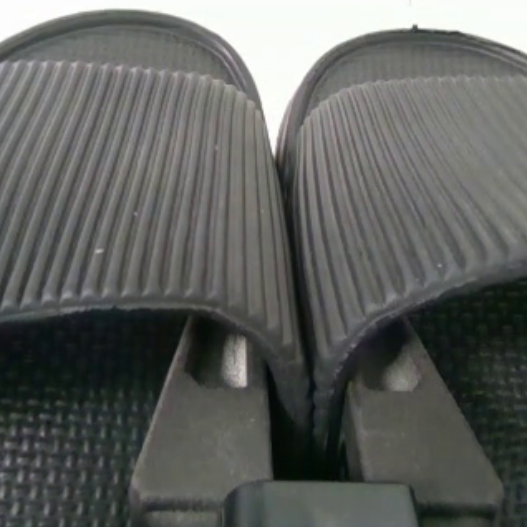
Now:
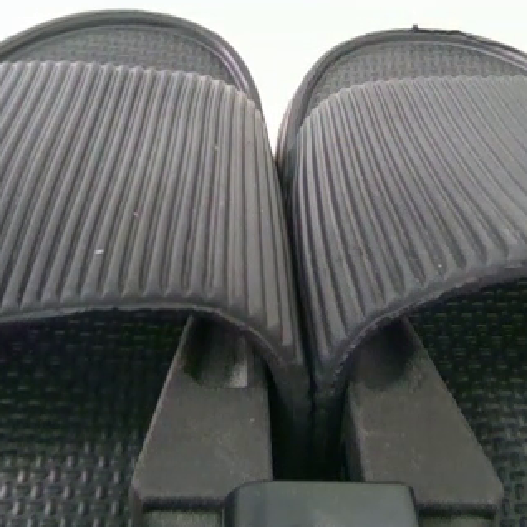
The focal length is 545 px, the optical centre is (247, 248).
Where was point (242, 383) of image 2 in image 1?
moved
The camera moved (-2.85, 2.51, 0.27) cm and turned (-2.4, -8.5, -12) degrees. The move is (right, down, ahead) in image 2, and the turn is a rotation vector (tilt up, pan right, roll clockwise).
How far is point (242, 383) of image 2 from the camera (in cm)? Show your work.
Same point in image 1: it moved, so can't triangulate
Depth ≈ 6.3 cm
